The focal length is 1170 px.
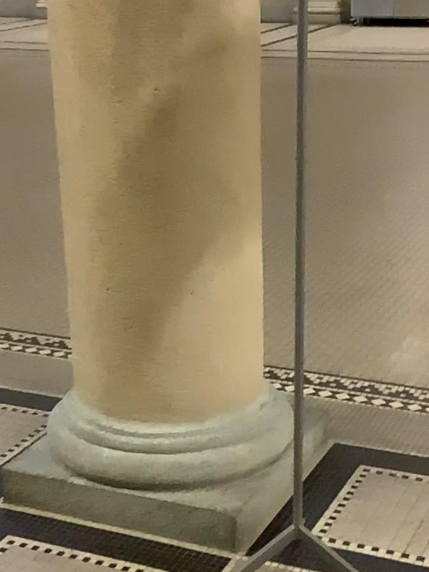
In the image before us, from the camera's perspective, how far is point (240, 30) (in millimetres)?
2875

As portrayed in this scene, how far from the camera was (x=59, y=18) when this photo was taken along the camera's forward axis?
111 inches

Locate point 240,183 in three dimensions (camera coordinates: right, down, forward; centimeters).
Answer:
(7, -26, 300)

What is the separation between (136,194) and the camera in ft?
9.52

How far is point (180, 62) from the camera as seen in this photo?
9.25ft

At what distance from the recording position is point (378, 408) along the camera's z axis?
381cm

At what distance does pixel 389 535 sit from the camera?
3039mm

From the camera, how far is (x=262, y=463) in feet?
10.4

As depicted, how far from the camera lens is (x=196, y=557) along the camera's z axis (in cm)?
294

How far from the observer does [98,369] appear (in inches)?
123
